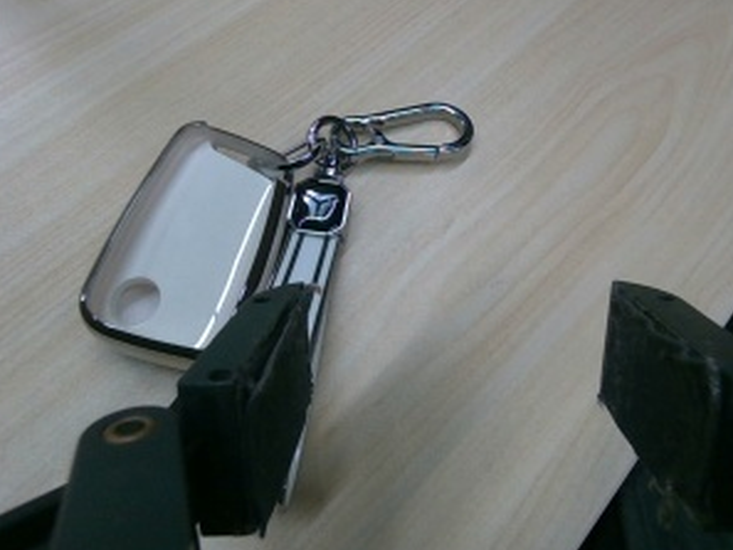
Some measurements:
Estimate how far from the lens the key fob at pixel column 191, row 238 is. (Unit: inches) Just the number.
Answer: 5.6
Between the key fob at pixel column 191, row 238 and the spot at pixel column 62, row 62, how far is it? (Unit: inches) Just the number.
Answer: 3.6
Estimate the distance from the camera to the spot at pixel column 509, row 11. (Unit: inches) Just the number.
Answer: 7.8
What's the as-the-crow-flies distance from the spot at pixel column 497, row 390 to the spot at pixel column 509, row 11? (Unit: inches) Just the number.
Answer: 5.7
